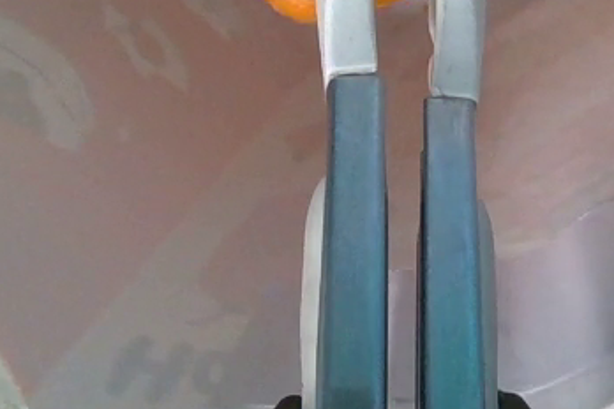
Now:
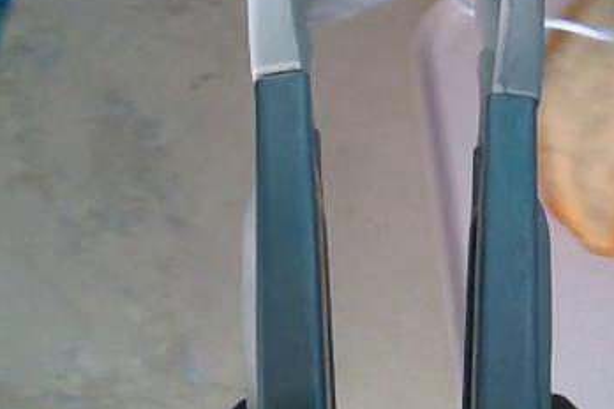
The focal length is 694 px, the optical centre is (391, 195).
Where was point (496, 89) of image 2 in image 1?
moved
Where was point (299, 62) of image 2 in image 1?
moved
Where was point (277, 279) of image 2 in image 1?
moved
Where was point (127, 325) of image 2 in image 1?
out of view
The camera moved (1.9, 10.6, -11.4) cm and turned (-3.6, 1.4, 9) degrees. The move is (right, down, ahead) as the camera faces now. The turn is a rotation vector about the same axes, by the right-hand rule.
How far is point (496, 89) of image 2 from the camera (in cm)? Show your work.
In image 1: it moved, so can't triangulate
Estimated depth ≈ 8.9 cm
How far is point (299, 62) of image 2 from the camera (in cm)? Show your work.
In image 1: it moved, so can't triangulate
Estimated depth ≈ 8.9 cm
